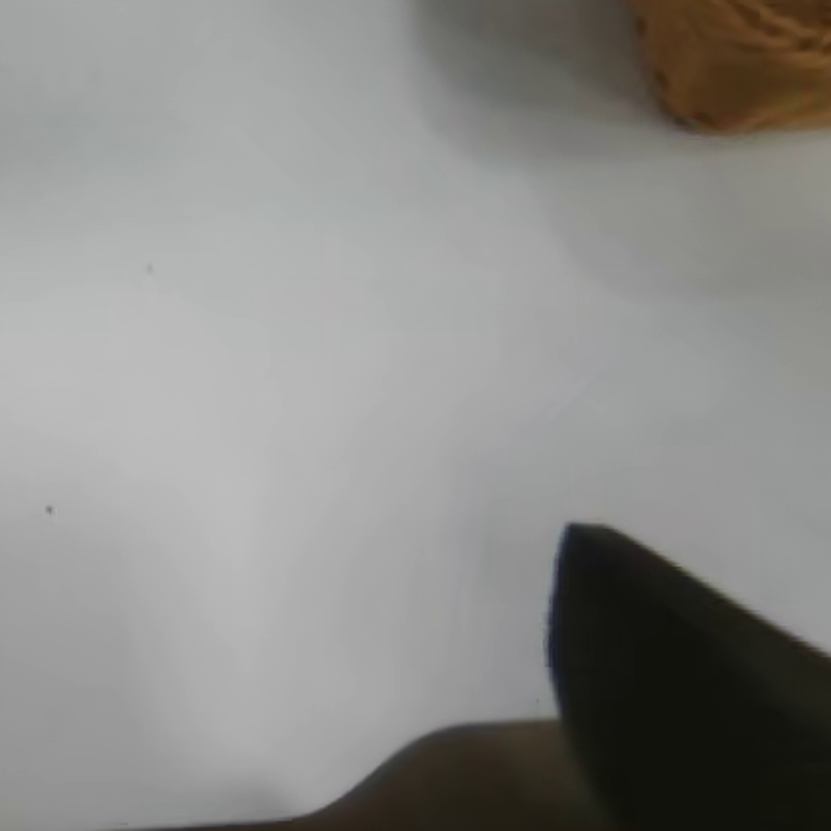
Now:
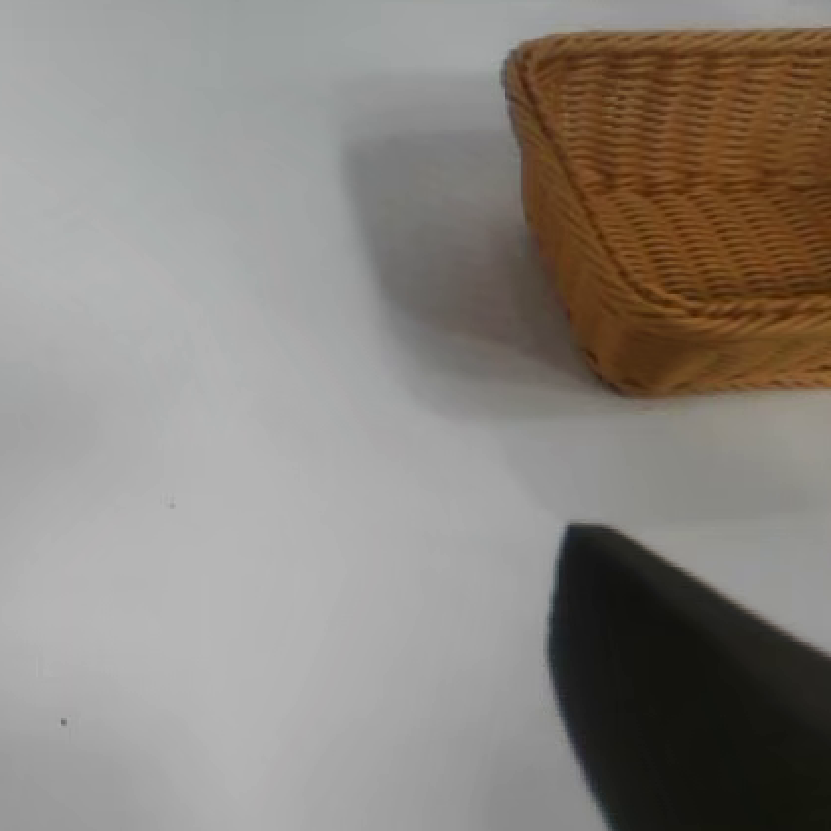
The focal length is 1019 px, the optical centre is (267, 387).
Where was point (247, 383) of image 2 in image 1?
[248, 111]
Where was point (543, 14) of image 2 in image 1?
out of view
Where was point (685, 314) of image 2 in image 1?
[794, 47]
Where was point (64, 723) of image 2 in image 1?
[49, 509]
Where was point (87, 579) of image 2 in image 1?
[67, 351]
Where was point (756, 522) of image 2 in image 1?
[827, 287]
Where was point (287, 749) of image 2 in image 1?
[286, 541]
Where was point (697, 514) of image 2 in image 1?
[760, 277]
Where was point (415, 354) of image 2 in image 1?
[449, 73]
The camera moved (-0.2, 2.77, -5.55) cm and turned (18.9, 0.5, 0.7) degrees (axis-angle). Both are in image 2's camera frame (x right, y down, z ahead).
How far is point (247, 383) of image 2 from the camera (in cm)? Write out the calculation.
Same point in image 1: (248, 111)
Lens distortion: small
Without the rotation = (248, 111) rotated by (-18.9, -0.5, -0.7) degrees = (239, 454)
Shift in y = 454 - 383 = 71 px
Pixels from centre = 454 - 387 = 67 px
Depth = (focal length * move down - pixels from centre * move ahead) / shift = (1019 * 2.77 - 67 * (-5.55)) / 71 = (2822.63 - (-371.85)) / 71 = 3194.48 / 71 = 45.0 cm
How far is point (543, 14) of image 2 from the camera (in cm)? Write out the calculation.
Same point in image 1: out of view, so can't triangulate
Depth by eye ≈ 67.0 cm
